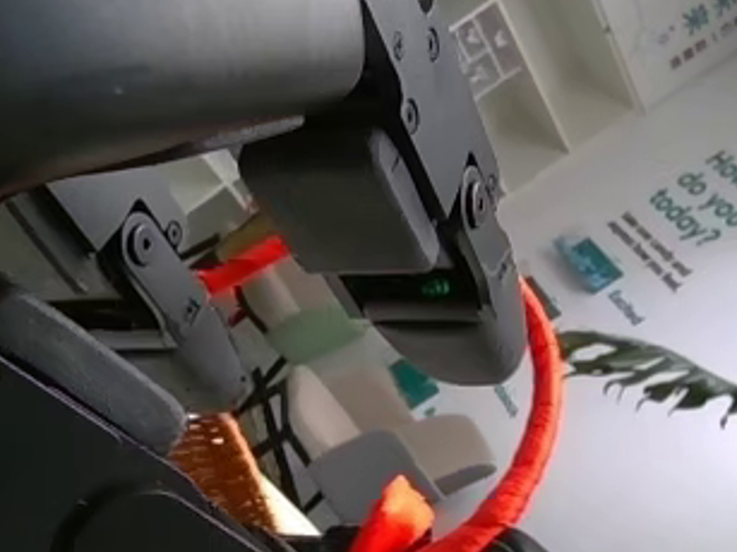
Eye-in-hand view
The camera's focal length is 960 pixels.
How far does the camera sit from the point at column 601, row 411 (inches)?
127.6 inches

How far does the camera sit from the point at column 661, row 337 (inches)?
130.7 inches

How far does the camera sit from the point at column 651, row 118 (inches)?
161.6 inches

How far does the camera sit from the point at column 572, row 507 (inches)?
120.0 inches

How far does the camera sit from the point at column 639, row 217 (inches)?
148.2 inches

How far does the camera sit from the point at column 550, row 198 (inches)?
162.6 inches

